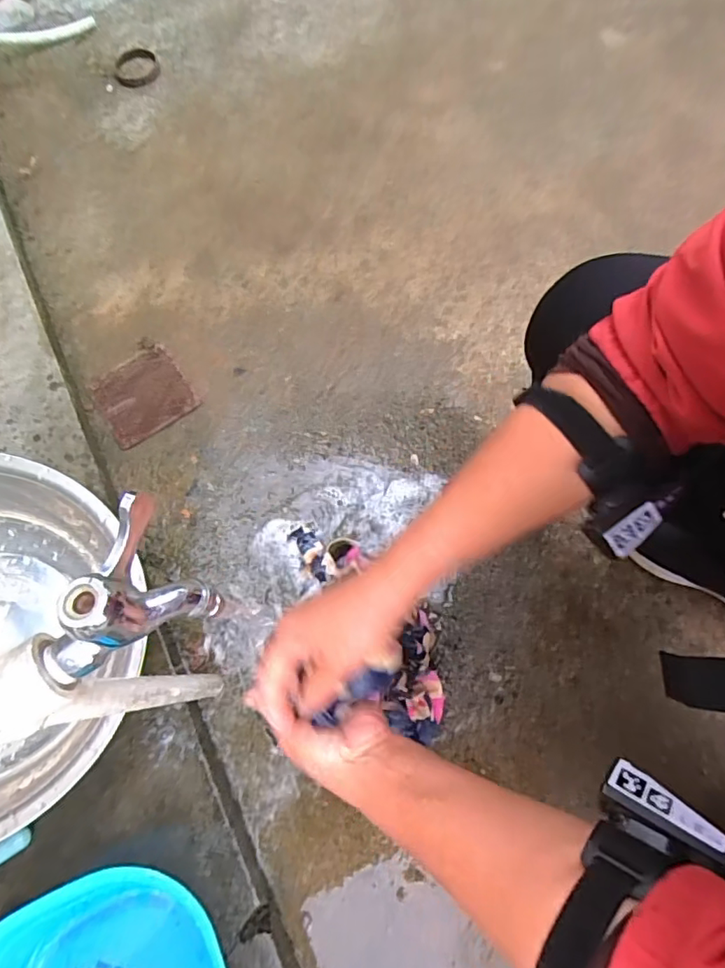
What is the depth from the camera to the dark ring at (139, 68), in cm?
97.4
